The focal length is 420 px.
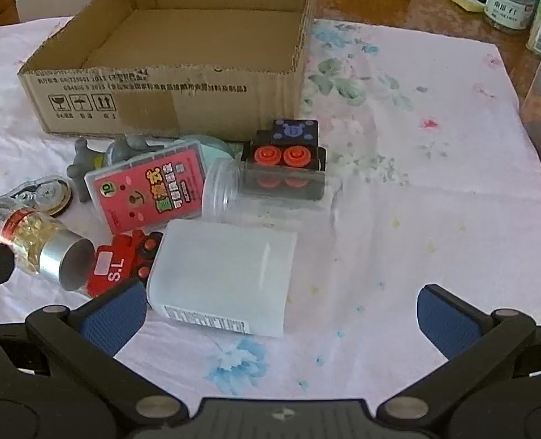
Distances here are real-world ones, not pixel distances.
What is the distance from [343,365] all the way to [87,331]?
0.619 ft

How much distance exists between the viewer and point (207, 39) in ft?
1.48

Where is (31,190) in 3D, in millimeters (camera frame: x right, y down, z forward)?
(-212, -22, 331)

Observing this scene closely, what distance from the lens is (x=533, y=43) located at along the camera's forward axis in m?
0.46

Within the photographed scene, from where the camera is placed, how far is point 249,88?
1.012 feet

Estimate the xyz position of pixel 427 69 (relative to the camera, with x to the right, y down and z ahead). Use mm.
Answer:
(176, -167, 429)

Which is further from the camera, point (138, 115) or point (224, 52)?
point (224, 52)

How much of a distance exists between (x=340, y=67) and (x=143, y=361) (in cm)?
34.9

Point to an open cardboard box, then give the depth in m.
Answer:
(162, 94), 0.322 m

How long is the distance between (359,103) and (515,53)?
274 mm

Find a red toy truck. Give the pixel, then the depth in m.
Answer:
(122, 263), 0.265 m

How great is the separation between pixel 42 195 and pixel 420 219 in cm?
31.1

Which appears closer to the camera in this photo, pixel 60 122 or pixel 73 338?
pixel 73 338

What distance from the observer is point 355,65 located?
43.2cm

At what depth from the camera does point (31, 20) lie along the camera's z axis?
1.814ft

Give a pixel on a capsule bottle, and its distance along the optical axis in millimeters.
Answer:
(37, 238), 259 millimeters

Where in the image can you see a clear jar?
[263, 189]

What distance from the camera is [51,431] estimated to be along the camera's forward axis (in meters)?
0.05

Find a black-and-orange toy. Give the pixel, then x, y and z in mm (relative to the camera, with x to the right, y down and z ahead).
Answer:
(289, 152), at (14, -48, 303)

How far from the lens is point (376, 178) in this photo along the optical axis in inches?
13.29

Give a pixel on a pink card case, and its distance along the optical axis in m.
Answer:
[150,187], 0.297 m

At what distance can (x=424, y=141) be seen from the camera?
0.36 meters

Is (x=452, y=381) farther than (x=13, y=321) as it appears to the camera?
No
